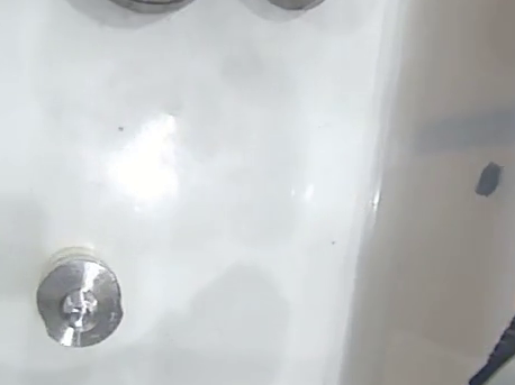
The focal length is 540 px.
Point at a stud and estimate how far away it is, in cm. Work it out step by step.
Location: (81, 304)
Endpoints: (72, 250), (84, 347)
Size in the image = √((84 - 72)² + (347 - 250)²) = 98 px
Physical size ≈ 2.8 cm
Depth = focal length · physical size / size in the image = 540 · 2.8 / 98 = 15.4 cm
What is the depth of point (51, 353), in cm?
19.8
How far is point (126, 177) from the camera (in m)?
0.194
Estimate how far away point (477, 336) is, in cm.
16.0
